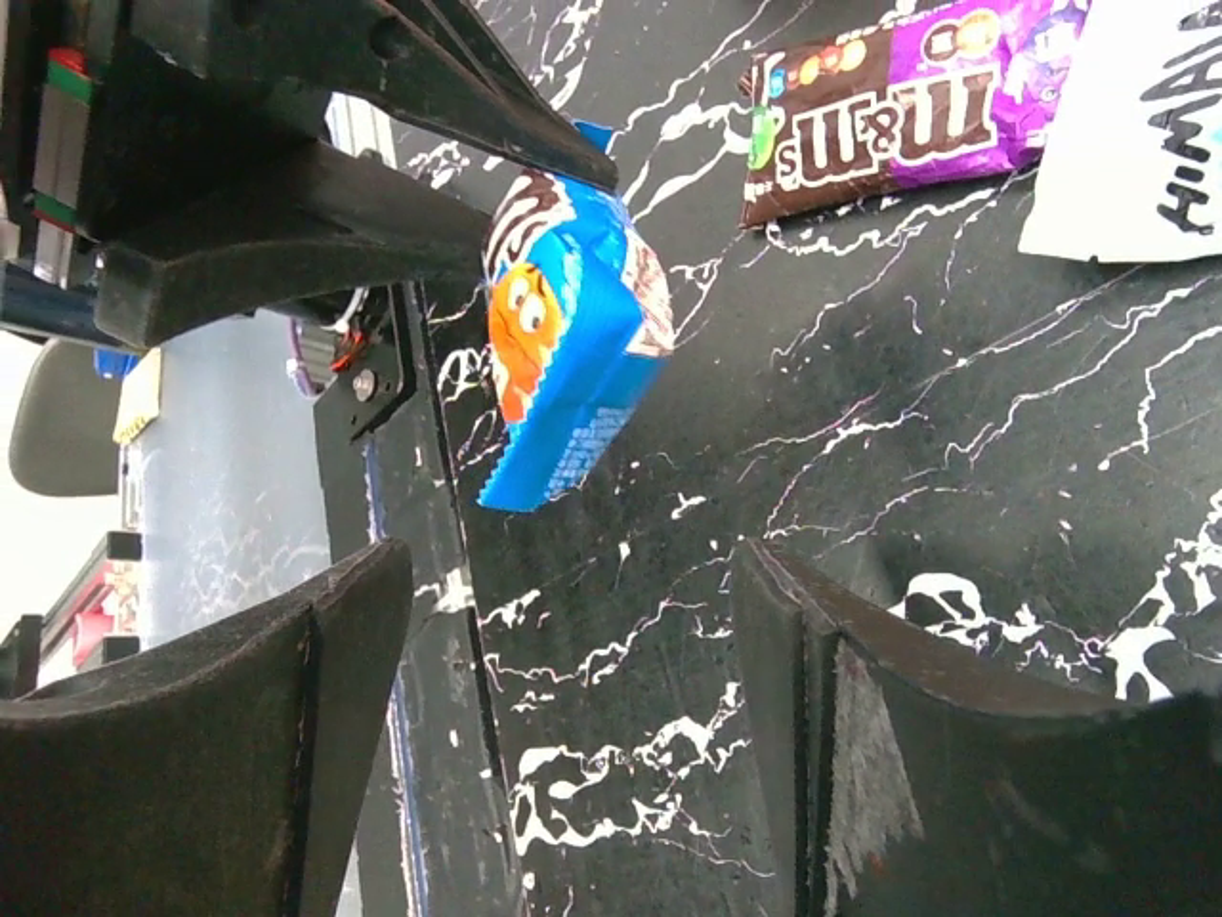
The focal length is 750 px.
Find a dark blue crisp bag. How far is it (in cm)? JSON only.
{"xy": [579, 297], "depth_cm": 13.5}
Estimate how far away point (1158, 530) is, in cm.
18.0
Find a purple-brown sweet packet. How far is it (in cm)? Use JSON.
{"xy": [936, 96], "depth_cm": 21.6}
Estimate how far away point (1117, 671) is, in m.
0.18
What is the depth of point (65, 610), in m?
0.84
